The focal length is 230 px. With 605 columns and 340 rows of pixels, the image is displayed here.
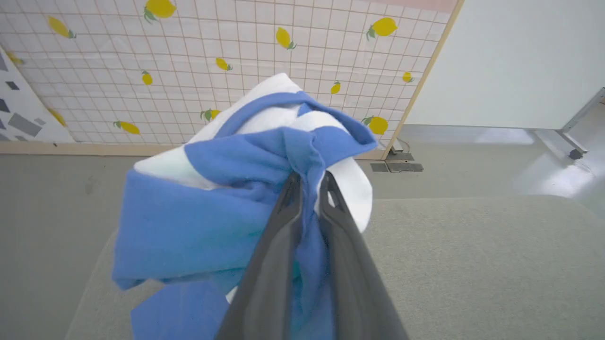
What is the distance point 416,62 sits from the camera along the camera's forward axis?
717 mm

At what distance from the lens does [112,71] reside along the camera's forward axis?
0.651m

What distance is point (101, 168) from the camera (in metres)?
0.875

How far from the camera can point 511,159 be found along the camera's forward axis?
1184mm

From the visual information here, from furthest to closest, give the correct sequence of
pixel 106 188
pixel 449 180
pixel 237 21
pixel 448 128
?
pixel 448 128 → pixel 449 180 → pixel 106 188 → pixel 237 21

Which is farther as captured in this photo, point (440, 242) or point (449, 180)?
point (449, 180)

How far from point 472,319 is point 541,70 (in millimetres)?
1220

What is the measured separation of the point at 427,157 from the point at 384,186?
33.6 centimetres

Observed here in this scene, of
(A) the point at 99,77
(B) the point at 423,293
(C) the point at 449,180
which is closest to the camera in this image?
(B) the point at 423,293

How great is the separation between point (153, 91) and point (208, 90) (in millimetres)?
170

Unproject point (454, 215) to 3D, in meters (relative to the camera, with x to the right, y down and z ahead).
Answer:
(0.315, 0.113, 0.471)

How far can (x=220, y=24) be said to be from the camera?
23.20 inches

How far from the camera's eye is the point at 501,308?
341 mm

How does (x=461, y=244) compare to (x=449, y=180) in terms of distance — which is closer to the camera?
(x=461, y=244)

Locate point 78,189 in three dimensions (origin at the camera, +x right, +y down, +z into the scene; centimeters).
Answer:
(-82.2, 10.7, 80.7)

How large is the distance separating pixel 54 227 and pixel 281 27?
0.957 m

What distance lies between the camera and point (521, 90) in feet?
3.430

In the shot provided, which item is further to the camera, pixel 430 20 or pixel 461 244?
pixel 430 20

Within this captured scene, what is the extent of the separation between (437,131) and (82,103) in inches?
62.60

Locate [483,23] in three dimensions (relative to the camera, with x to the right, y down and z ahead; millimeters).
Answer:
(658, -500, 808)

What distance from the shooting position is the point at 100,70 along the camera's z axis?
64.4 centimetres

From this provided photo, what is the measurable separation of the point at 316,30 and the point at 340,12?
0.242ft

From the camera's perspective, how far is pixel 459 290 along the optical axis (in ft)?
1.166
